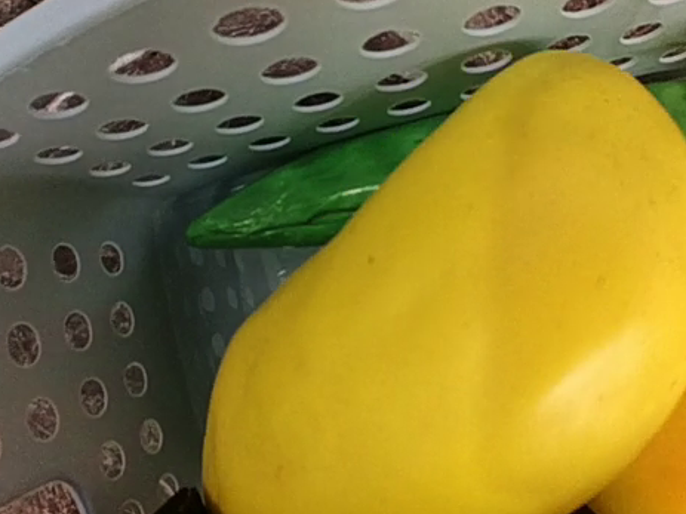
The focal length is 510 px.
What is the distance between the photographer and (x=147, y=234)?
12.4 centimetres

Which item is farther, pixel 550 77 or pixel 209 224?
pixel 209 224

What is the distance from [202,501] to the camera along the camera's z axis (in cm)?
9.1

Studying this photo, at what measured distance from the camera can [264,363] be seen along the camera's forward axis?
7.0 cm

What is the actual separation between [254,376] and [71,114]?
0.048m

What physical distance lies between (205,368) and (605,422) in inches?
4.11

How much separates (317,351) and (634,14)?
0.070 m

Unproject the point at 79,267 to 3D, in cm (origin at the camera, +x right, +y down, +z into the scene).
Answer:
(-5.7, 0.2, 10.0)

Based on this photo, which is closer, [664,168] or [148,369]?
[664,168]

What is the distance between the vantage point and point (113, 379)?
0.104 metres

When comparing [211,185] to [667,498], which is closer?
[667,498]

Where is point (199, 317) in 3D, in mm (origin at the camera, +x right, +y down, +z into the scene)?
(-38, 16, 129)

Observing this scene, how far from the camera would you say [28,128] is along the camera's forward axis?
0.066m

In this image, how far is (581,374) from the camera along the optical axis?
1.92 inches

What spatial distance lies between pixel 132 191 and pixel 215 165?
22mm

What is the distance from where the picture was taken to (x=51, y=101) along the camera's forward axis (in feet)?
0.200

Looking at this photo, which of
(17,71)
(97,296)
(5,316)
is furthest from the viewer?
(97,296)

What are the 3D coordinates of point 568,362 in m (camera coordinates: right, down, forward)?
(0.024, 0.011, 0.049)

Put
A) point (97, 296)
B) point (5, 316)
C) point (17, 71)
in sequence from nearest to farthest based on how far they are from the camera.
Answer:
point (17, 71)
point (5, 316)
point (97, 296)

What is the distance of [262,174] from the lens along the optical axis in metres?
0.119

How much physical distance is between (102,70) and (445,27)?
0.046 meters

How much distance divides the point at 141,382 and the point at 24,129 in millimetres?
68

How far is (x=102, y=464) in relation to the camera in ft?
0.304
